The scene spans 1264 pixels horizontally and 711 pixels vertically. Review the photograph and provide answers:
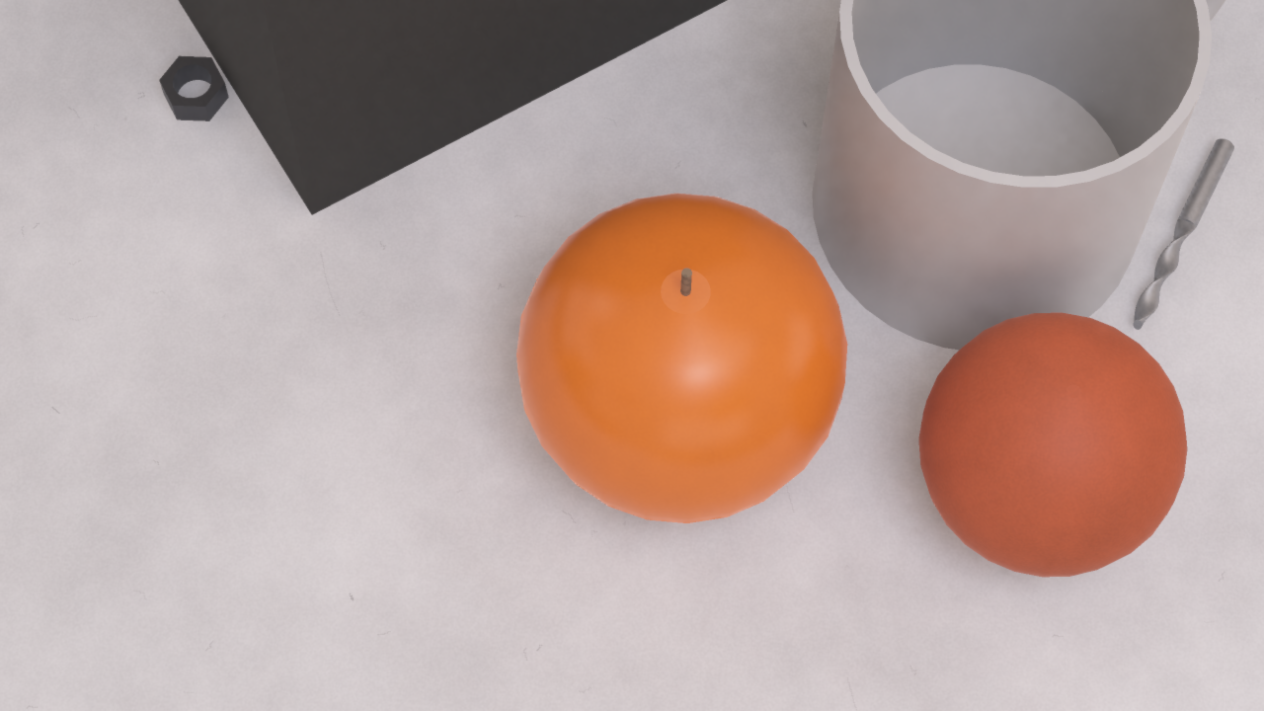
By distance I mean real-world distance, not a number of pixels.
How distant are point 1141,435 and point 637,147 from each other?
6.93 inches

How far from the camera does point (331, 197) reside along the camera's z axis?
70.5 cm

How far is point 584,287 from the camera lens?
24.40 inches

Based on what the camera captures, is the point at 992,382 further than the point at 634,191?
No

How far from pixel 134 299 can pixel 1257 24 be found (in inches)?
12.91

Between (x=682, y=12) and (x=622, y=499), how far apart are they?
0.17 meters

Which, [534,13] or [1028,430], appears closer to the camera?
[1028,430]

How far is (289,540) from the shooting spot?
0.67m

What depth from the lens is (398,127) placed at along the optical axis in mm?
693

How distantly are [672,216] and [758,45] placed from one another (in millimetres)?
120

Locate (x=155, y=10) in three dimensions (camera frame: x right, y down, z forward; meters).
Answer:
(-0.137, -0.099, 0.734)

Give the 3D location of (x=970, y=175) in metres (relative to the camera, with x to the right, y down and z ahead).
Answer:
(0.080, -0.043, 0.607)

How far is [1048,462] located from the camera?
611mm

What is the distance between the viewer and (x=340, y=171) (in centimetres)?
69.5

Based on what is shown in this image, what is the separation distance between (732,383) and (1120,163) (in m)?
0.11

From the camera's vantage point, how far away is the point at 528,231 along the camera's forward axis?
705 mm

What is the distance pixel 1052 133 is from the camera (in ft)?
2.35

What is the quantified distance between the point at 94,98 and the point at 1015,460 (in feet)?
0.93

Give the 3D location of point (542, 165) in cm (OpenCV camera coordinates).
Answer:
(-2.5, -5.3, 71.4)

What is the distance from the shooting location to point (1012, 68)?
28.44 inches

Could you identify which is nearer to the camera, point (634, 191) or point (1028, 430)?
point (1028, 430)
